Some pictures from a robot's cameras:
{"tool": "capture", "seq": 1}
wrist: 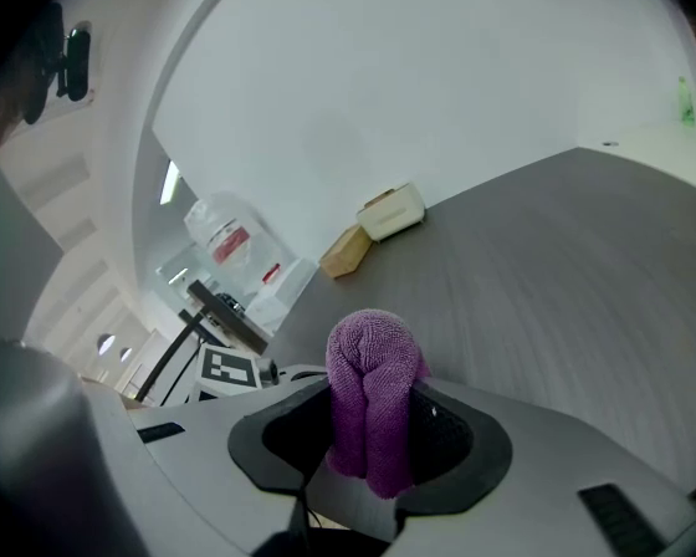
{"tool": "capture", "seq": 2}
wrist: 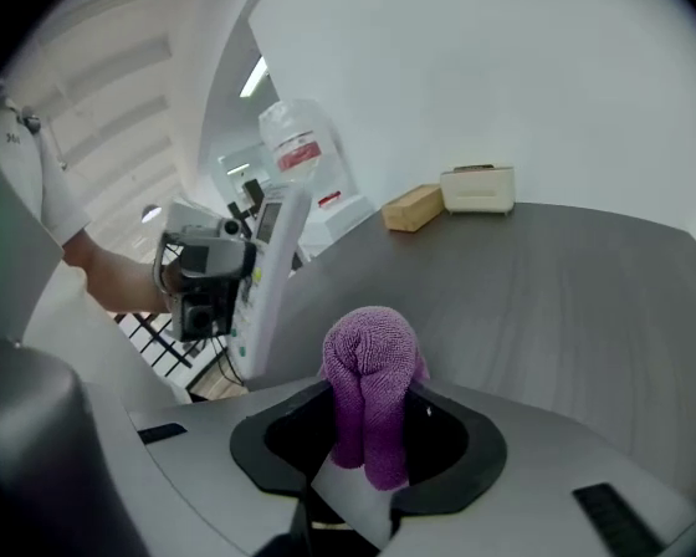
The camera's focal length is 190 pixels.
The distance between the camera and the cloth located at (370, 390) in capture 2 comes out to 81 mm.
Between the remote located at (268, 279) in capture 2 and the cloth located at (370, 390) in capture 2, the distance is 83 mm.
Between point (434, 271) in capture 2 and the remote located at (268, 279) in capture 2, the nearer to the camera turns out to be the remote located at (268, 279) in capture 2.
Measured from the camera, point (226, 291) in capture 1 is 3970 mm away.
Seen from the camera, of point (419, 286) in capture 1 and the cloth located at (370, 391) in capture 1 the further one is point (419, 286) in capture 1.
